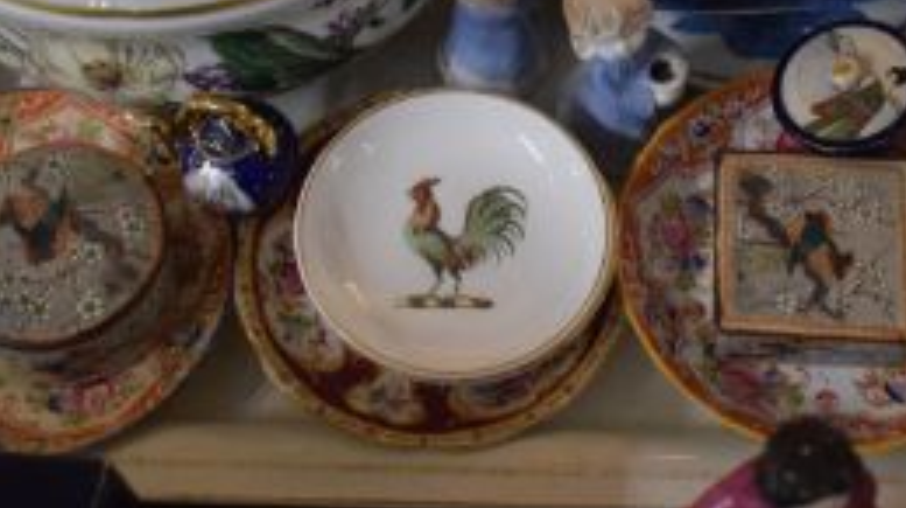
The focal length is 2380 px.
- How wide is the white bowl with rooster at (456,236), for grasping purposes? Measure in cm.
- Approx. 12.0 cm
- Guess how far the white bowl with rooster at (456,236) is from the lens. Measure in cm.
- Approx. 90.7 cm
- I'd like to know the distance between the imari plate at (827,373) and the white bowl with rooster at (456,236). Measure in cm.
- Approx. 14.9 cm
